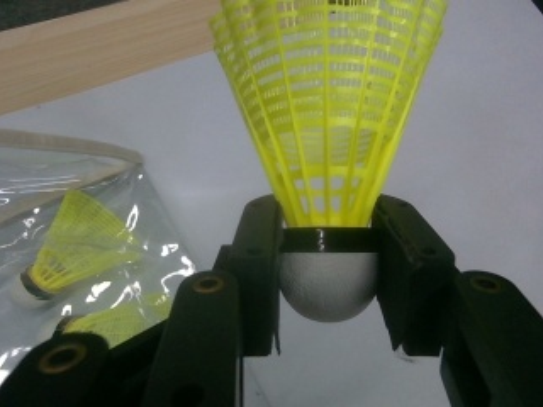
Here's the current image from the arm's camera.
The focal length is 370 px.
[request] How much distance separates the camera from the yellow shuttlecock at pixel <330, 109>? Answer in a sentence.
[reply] The depth is 2.7in.
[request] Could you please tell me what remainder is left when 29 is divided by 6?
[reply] The remainder is 5.
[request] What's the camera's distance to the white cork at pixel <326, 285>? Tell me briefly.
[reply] Close to 3.2in.
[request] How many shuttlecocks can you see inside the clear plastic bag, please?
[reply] There are two shuttlecocks visible in the bag.
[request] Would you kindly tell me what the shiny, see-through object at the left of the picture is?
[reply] A clear plastic bag
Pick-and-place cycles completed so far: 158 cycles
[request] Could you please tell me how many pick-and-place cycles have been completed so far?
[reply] So far, 158 cycles have been completed.
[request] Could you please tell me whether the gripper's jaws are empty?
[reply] No, the jaws are holding something.
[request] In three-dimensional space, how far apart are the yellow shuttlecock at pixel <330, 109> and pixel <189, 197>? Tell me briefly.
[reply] Just about 10.0in.
